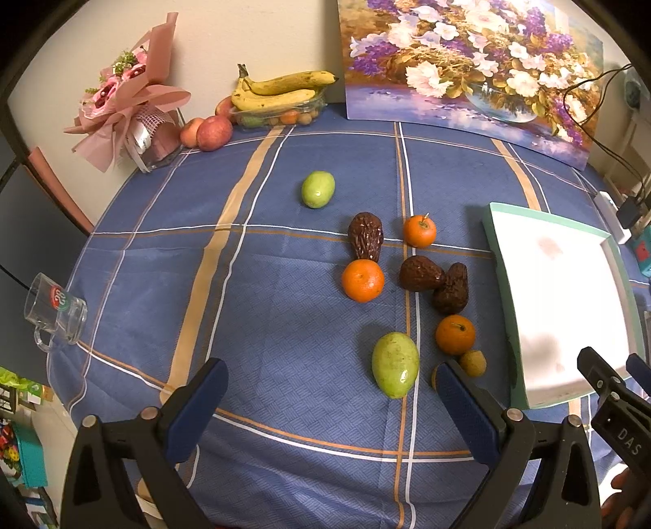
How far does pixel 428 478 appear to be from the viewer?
0.499 feet

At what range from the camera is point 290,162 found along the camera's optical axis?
0.343 m

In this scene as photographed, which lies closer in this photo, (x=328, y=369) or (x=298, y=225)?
(x=328, y=369)

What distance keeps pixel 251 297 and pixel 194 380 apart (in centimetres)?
17.2

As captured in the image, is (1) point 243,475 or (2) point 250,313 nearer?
(1) point 243,475

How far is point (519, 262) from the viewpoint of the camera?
0.232 meters

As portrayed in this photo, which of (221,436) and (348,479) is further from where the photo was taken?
(221,436)

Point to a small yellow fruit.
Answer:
(434, 372)

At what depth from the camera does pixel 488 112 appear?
0.316 metres

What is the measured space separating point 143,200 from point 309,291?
0.406 m

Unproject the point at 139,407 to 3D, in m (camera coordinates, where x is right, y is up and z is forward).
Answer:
(-0.216, -0.139, 0.198)

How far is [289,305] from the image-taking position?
24.0 cm

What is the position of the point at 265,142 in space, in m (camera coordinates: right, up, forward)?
(-0.113, 0.257, 0.385)

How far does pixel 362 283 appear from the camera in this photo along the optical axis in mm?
214

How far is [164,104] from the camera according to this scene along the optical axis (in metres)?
0.271

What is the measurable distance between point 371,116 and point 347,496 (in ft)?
1.801

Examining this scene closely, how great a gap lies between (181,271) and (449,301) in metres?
0.301

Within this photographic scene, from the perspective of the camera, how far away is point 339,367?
20.9 centimetres
